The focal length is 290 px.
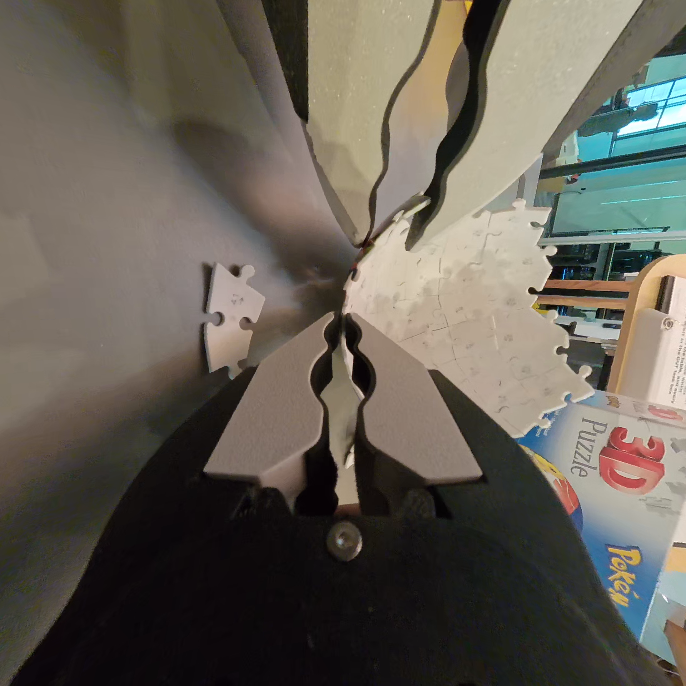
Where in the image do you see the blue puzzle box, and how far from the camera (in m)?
(612, 464), 0.230 m

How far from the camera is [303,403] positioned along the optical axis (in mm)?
82

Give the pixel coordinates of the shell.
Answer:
(464, 315)

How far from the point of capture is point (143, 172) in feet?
0.284

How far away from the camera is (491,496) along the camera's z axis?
6.1 cm

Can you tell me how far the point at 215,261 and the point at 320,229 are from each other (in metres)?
0.060

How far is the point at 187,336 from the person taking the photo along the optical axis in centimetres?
10.4

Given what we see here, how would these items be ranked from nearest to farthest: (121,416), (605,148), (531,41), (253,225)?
(531,41), (121,416), (253,225), (605,148)

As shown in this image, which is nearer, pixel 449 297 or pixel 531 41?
pixel 531 41

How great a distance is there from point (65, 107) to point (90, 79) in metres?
0.011

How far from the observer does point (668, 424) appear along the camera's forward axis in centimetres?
20.8

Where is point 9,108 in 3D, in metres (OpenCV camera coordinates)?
(-0.076, -0.053, 0.065)

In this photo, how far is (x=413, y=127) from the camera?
0.199m

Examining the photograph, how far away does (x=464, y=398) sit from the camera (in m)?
0.084

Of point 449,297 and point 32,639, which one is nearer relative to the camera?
point 32,639

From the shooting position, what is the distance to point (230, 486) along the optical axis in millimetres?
62

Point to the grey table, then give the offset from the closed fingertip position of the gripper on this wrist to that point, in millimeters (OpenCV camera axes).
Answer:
(111, 167), offset (-65, -34, -72)

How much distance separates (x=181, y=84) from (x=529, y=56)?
0.320 ft

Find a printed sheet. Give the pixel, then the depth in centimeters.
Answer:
[670, 361], 29.7 centimeters

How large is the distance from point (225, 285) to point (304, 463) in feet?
0.242

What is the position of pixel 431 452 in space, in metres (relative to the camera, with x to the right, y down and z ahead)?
(0.021, 0.026, 0.069)
